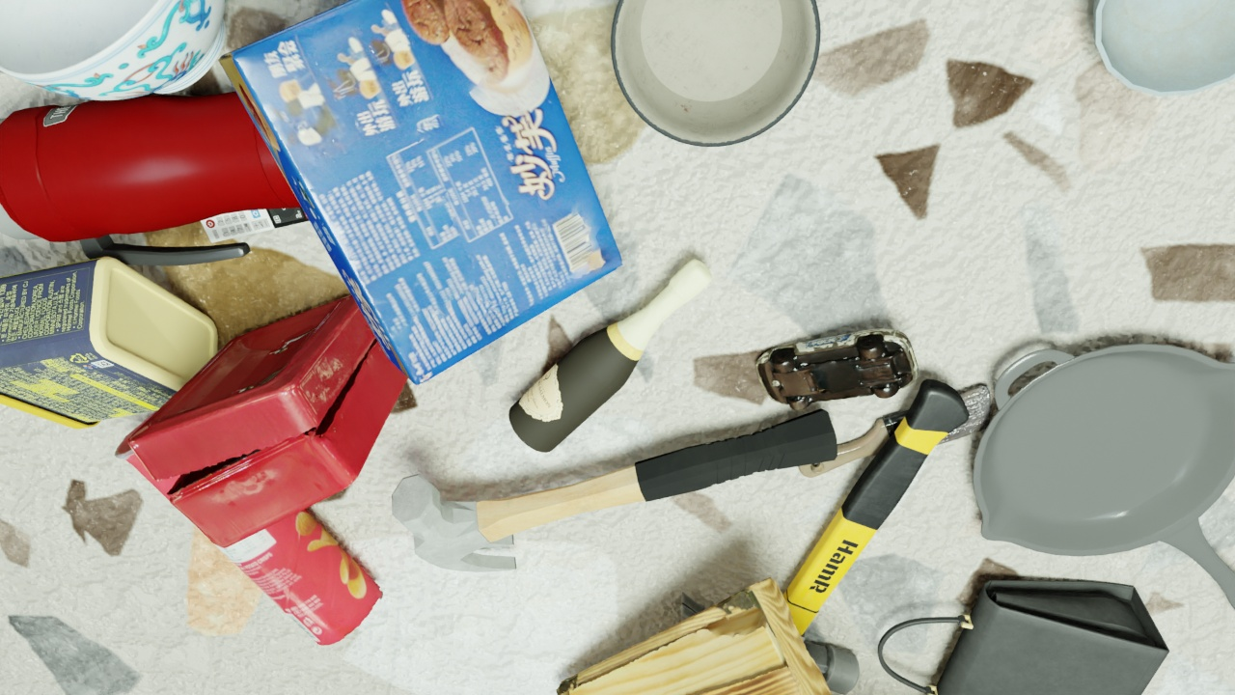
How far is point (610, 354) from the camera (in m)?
0.610
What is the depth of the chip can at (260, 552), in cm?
71.2
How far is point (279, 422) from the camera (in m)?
0.555
